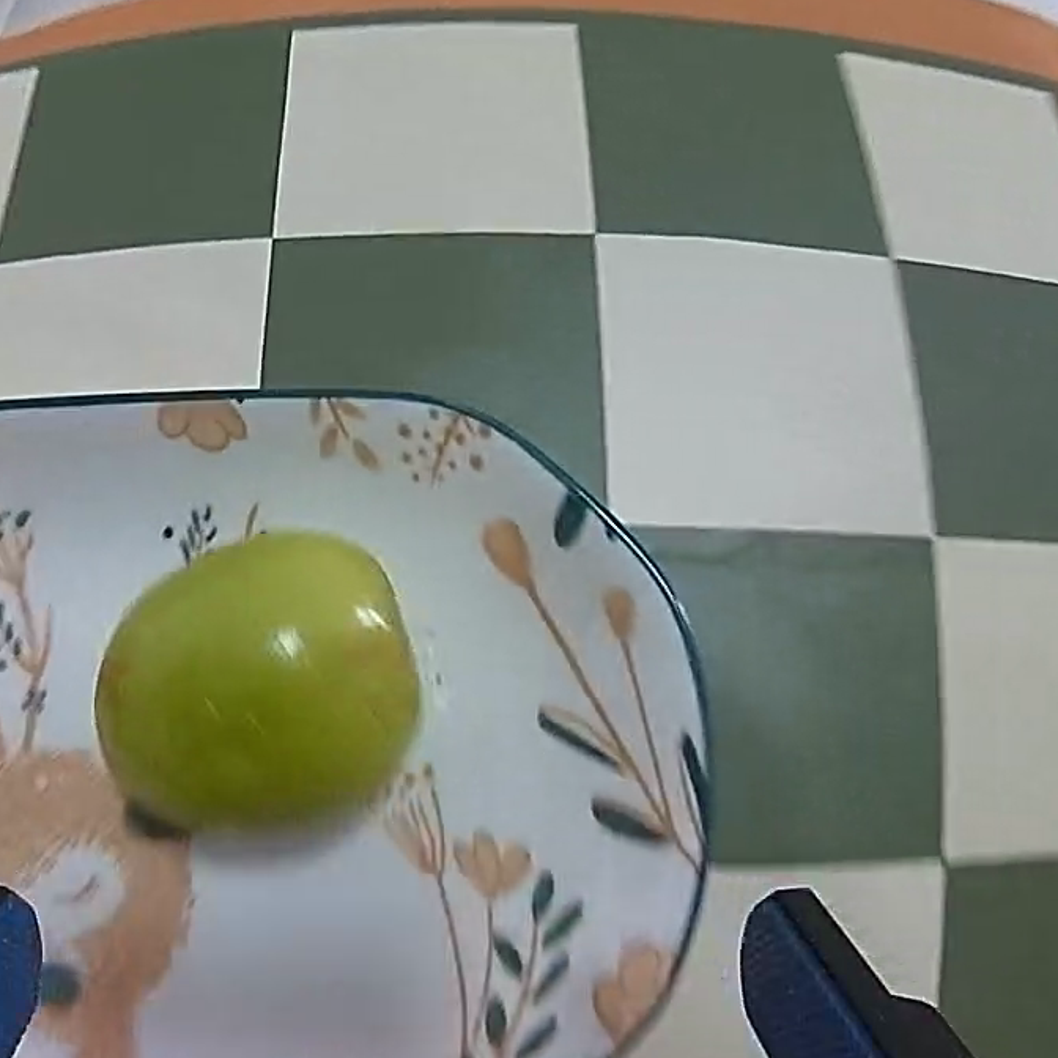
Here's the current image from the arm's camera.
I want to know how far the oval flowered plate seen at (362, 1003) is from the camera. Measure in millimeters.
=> around 190 millimeters
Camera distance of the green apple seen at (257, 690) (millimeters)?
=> around 159 millimeters
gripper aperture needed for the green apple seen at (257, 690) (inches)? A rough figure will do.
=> around 2 inches
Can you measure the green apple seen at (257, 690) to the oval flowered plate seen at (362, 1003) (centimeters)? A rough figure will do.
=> around 8 centimeters
